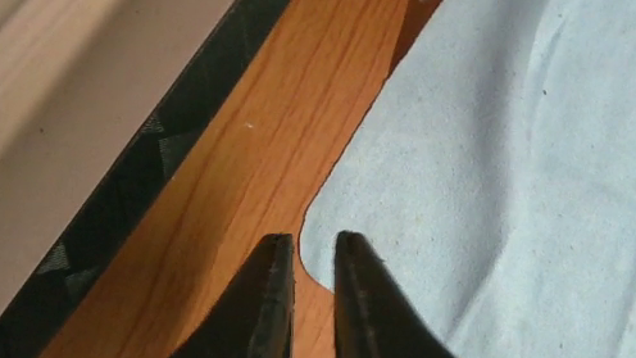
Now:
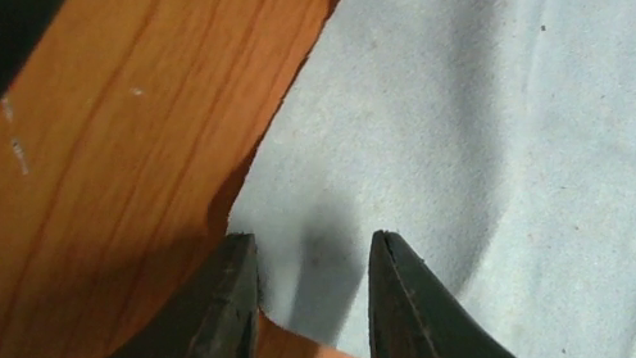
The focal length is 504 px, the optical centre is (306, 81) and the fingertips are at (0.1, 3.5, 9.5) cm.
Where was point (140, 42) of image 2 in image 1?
[253, 91]
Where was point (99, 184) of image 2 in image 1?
[220, 189]
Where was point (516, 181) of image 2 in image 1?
[522, 207]
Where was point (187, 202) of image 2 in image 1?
[280, 205]
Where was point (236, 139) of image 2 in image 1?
[316, 162]
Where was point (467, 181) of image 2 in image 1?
[486, 204]
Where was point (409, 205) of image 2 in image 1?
[442, 220]
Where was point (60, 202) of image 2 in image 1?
[194, 200]
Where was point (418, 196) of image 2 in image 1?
[449, 213]
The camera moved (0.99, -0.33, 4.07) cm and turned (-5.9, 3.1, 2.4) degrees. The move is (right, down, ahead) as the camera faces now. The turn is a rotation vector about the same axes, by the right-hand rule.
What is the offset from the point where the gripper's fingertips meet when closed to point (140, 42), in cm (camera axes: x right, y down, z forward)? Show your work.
Match in image 1: (253, 91)
Lens distortion: small
Without the rotation = (253, 91) rotated by (5.9, -3.1, -2.4) degrees = (224, 42)
Disparity in x = 224 - 140 = 84 px
Pixels from centre = 224 - 306 = -82 px
Depth = (focal length · move right - pixels from centre · move ahead) / disparity = (504 · 0.99 - (-82) · 4.07) / 84 = (498.96 - (-333.74)) / 84 = 832.7 / 84 = 9.9 cm
Right of the camera = (x - centre x) · depth / focal length = (140 - 306) · 9.9 / 504 = -3.3 cm
Down from the camera = (y - centre y) · depth / focal length = (42 - 81) · 9.9 / 504 = -0.8 cm
Offset = (right, down, depth) - fingertips = (-3.3, -0.8, 9.9) - (0.1, 3.5, 9.5) = (-3.4, -4.3, 0.4) cm
Is that point where the fingertips would close? no
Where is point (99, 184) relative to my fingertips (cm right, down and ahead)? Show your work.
Match in image 1: (220, 189)
Lens distortion: small
Without the rotation = (220, 189) rotated by (5.9, -3.1, -2.4) degrees = (197, 141)
Disparity in x = 197 - 99 = 98 px
Pixels from centre = 197 - 306 = -109 px
Depth = (focal length · move right - pixels from centre · move ahead) / disparity = (504 · 0.99 - (-109) · 4.07) / 98 = (498.96 - (-443.63)) / 98 = 942.59 / 98 = 9.6 cm
Right of the camera = (x - centre x) · depth / focal length = (99 - 306) · 9.6 / 504 = -3.9 cm
Down from the camera = (y - centre y) · depth / focal length = (184 - 81) · 9.6 / 504 = 2.0 cm
Offset = (right, down, depth) - fingertips = (-3.9, 2.0, 9.6) - (0.1, 3.5, 9.5) = (-4.0, -1.5, 0.1) cm
Is that point where the fingertips would close? maybe
